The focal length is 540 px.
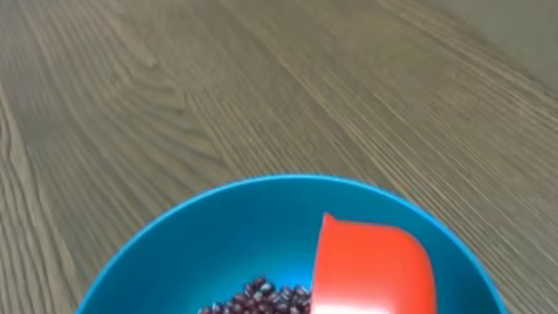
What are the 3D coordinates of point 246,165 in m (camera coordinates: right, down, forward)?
(-0.022, 0.006, 0.392)

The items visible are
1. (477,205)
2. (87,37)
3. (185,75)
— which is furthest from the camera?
(87,37)

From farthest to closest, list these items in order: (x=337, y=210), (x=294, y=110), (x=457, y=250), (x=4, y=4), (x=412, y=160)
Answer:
(x=4, y=4)
(x=294, y=110)
(x=412, y=160)
(x=337, y=210)
(x=457, y=250)

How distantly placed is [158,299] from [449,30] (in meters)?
0.358

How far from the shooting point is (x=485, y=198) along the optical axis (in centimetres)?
35.3

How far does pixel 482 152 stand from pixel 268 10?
0.814 feet

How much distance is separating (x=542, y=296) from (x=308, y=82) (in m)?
0.242

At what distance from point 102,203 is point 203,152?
0.261ft

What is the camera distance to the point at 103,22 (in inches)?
20.89

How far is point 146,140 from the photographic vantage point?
1.369ft

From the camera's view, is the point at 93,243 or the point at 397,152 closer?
the point at 93,243

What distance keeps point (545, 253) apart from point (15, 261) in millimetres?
335

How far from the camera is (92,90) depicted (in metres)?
0.462

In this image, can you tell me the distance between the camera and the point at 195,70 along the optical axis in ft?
1.540

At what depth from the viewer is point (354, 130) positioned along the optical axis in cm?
40.6

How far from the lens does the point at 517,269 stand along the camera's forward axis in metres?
0.314

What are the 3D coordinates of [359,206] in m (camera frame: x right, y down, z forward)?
(0.036, 0.022, 0.238)

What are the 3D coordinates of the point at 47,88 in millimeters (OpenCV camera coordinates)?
(-192, -56, 469)

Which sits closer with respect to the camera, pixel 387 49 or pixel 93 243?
pixel 93 243

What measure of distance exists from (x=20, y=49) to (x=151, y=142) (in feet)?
0.617

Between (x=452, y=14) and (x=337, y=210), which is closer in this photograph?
(x=337, y=210)

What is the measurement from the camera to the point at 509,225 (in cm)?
33.7

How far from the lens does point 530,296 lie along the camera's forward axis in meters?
0.302
